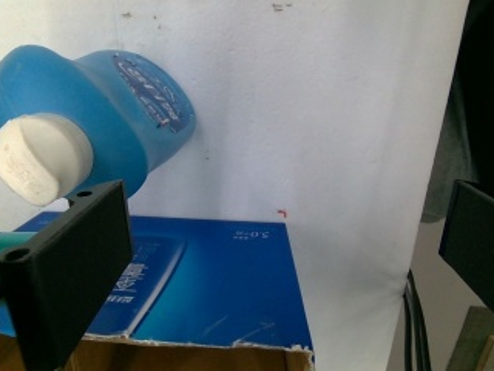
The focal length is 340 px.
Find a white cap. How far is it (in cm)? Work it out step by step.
Location: (40, 146)
Endpoints: (10, 186), (73, 123)
Apparent span = sqrt((73 - 10)**2 + (186 - 123)**2) = 89 px
Physical span ~ 3.2 cm
Distance from the camera = focal length * physical span / apparent span = 340 * 3.2 / 89 = 12.2 cm
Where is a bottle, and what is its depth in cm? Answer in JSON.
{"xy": [93, 113], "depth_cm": 14.3}
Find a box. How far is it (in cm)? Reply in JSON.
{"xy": [203, 311], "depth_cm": 21.3}
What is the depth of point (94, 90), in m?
0.149
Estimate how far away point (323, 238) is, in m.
0.353
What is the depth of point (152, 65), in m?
0.273
